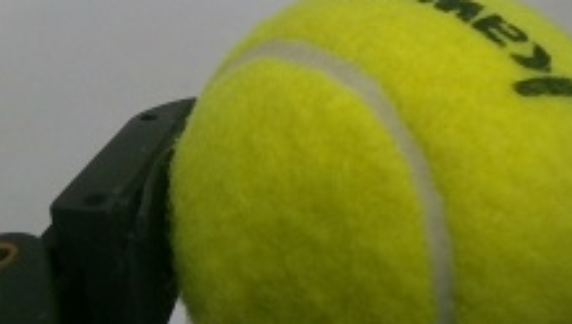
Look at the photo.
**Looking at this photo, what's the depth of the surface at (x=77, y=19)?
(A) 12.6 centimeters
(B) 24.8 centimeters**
B

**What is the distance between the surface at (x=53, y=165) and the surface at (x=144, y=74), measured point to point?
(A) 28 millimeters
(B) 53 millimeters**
B

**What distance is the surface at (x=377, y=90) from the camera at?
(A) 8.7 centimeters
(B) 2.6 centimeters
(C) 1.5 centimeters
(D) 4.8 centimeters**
D

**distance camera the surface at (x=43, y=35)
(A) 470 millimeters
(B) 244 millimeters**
B

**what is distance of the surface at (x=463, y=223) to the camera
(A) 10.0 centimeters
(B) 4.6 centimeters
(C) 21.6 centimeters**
B

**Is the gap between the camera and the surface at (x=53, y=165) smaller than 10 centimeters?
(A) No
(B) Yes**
A

